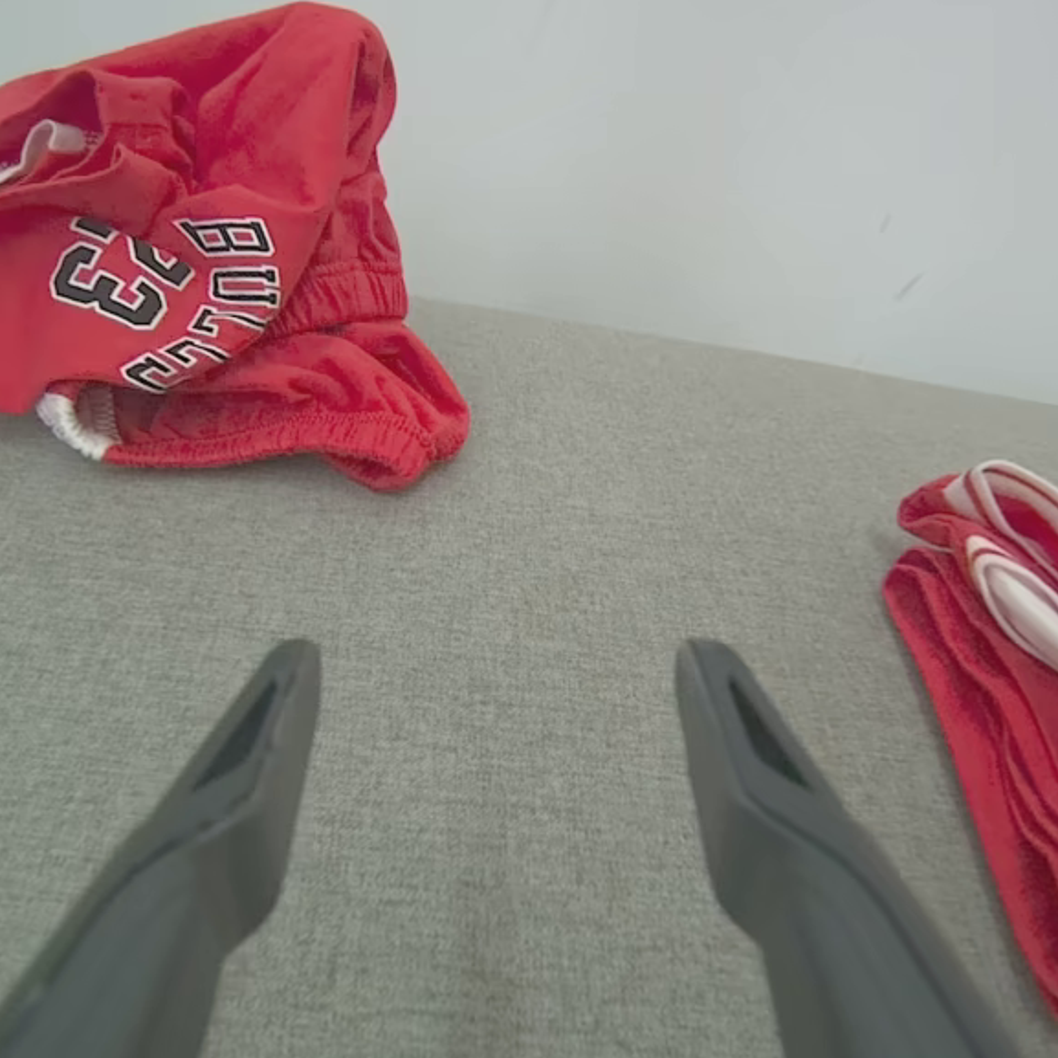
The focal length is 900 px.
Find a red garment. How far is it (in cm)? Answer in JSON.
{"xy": [143, 220], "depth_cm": 23.1}
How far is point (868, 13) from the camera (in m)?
0.476
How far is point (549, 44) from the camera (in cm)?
48.8
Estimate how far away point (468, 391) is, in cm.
31.1
